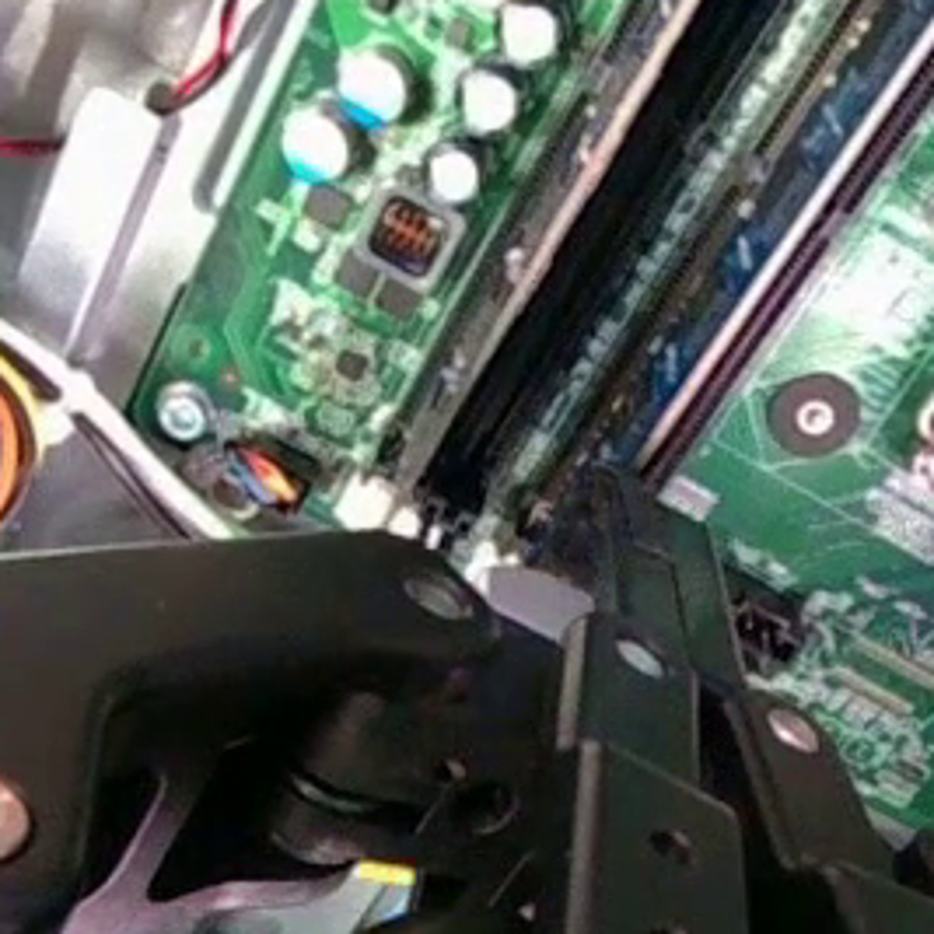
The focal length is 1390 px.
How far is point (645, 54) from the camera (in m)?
0.148
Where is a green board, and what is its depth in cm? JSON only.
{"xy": [306, 355], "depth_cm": 18.5}
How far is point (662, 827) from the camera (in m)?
0.097
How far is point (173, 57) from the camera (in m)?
0.177
